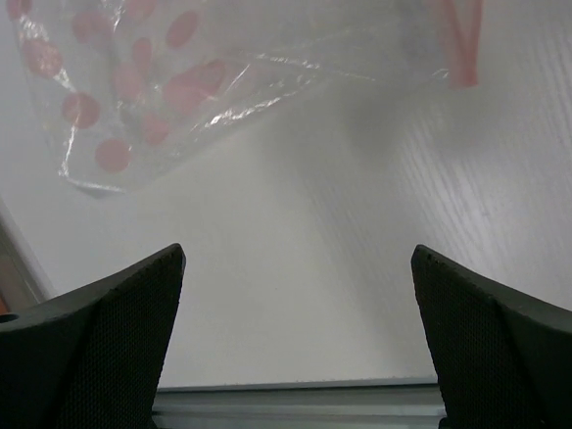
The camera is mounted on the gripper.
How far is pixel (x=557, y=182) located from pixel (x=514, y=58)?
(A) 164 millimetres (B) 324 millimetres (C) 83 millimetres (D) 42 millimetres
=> C
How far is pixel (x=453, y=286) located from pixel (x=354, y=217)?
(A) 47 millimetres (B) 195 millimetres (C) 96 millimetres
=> B
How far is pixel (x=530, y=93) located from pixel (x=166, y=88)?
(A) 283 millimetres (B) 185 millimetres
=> A
